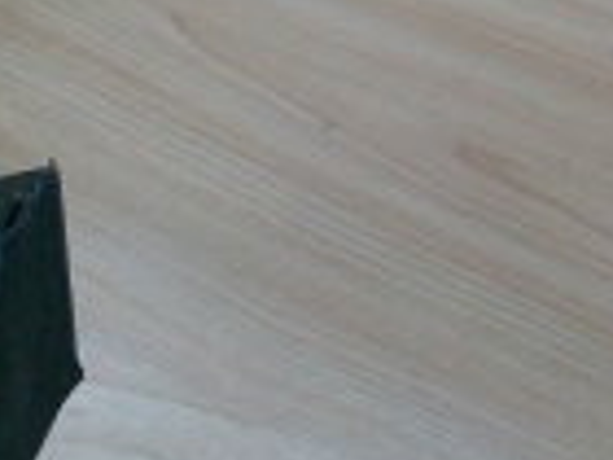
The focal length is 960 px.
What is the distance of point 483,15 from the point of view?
0.284m

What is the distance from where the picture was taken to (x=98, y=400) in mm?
222

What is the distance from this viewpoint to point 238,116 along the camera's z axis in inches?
10.32

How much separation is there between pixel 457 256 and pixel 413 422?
0.045m

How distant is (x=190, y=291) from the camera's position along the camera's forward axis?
0.775 ft

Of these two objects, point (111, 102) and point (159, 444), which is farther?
point (111, 102)

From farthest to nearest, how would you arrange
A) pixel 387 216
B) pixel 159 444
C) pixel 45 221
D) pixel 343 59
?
pixel 343 59 > pixel 387 216 > pixel 159 444 > pixel 45 221

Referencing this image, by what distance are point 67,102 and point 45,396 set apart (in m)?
0.180

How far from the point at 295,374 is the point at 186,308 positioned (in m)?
0.031

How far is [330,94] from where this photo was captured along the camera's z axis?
267 mm

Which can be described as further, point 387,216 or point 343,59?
point 343,59

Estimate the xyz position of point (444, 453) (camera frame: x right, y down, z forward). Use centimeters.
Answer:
(3.2, 5.0, 21.9)

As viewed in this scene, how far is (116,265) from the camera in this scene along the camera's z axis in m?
0.239

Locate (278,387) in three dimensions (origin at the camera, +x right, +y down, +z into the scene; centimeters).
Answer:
(-0.6, 3.6, 22.5)

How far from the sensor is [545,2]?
0.288 m

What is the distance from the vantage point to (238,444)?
21.9 cm

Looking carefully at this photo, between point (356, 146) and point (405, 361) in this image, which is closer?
point (405, 361)

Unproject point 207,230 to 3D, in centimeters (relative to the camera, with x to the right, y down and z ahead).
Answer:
(-2.5, 0.0, 24.4)

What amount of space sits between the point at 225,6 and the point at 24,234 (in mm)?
204

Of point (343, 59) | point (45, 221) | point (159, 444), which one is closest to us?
point (45, 221)

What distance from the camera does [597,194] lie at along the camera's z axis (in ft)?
0.834

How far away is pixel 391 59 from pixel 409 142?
0.029 m
